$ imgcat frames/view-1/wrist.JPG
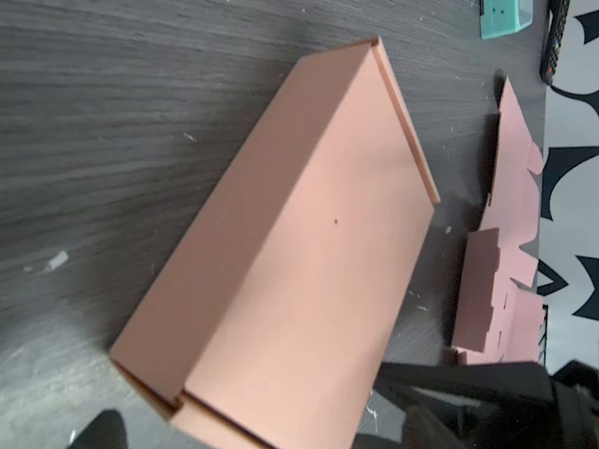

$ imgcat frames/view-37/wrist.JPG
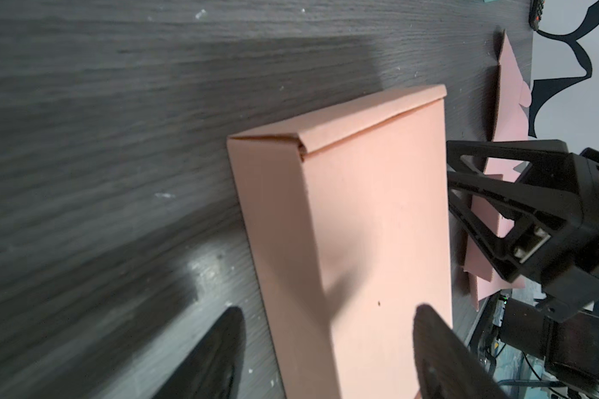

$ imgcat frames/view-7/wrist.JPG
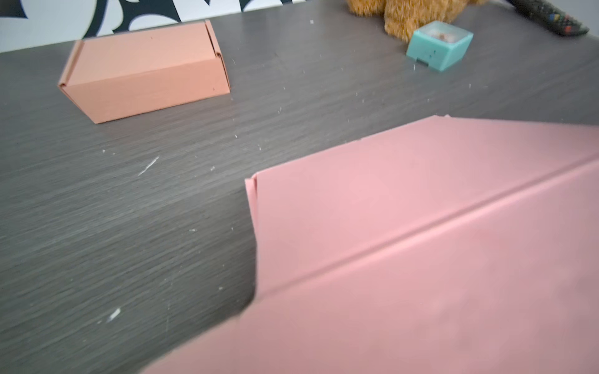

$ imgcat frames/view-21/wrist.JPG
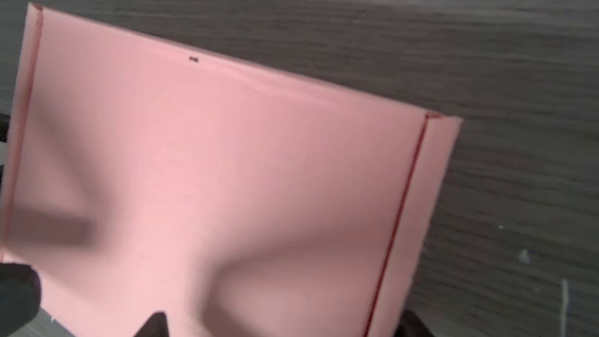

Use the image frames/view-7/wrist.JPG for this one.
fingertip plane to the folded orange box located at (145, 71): 7 inches
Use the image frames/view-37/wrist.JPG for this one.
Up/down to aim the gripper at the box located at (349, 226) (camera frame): up
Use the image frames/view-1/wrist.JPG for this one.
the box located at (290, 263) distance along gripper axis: 2 inches
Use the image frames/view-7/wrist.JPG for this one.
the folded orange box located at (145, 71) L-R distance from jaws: left by 6 inches
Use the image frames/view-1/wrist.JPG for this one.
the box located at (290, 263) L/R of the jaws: right
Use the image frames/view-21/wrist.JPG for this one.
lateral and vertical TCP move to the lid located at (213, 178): left by 1 inch and up by 1 inch
